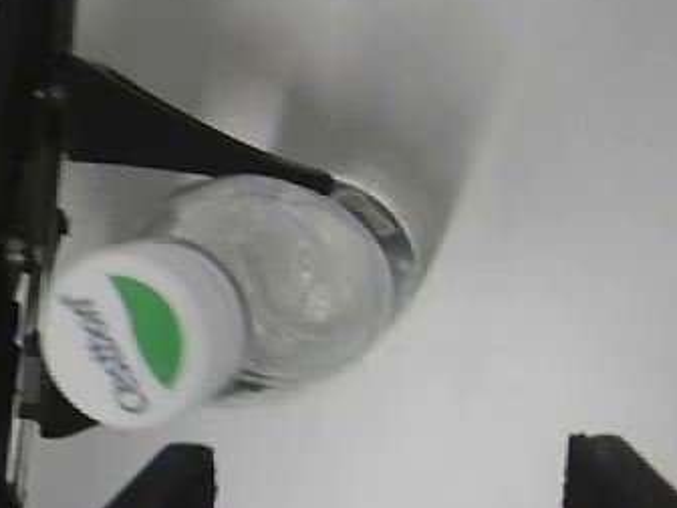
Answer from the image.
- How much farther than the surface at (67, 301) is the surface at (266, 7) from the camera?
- 16.5 cm
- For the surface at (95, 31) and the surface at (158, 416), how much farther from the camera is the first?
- 17.7 cm
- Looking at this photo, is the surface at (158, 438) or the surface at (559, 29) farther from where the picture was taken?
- the surface at (158, 438)
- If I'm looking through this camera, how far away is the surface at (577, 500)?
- 10.7 cm
